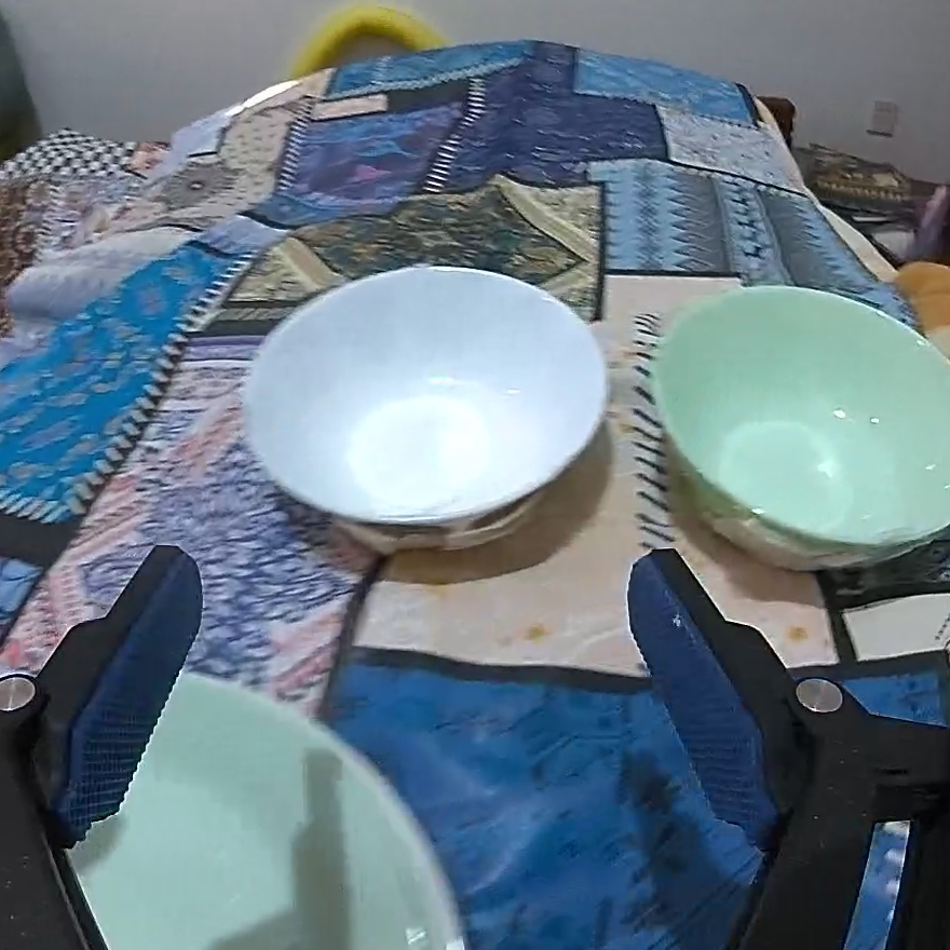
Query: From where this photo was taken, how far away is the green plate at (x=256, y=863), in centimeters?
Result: 15.2
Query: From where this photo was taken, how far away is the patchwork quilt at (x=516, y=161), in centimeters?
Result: 51.0
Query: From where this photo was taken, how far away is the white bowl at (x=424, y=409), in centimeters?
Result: 30.6
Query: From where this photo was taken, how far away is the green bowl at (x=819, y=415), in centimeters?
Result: 25.6
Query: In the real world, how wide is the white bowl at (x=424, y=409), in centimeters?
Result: 13.8
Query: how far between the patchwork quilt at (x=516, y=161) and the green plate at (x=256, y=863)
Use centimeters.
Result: 49.7
